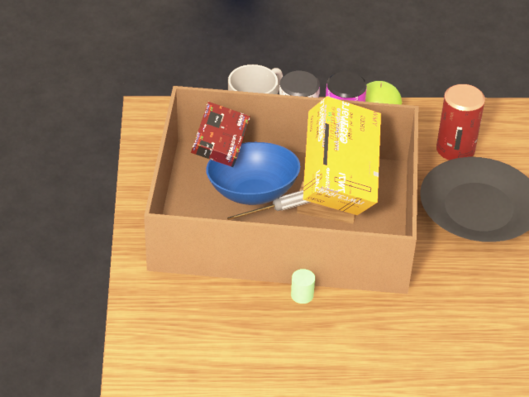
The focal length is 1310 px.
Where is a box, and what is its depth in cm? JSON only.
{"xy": [342, 156], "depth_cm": 196.0}
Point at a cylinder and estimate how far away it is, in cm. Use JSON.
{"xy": [302, 286], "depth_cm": 194.4}
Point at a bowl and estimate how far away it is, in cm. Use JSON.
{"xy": [255, 174], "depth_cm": 210.0}
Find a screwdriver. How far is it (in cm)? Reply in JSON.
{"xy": [279, 203], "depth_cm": 203.6}
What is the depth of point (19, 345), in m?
2.902
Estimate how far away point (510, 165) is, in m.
2.167
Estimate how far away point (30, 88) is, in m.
3.528
